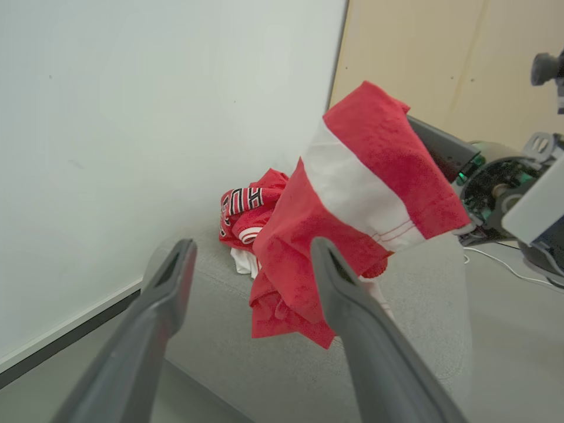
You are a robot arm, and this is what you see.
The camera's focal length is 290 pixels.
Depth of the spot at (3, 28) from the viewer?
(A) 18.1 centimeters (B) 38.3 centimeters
(B) 38.3 centimeters
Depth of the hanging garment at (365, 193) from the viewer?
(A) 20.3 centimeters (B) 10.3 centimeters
(A) 20.3 centimeters
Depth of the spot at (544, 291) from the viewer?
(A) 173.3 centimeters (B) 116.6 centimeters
(B) 116.6 centimeters
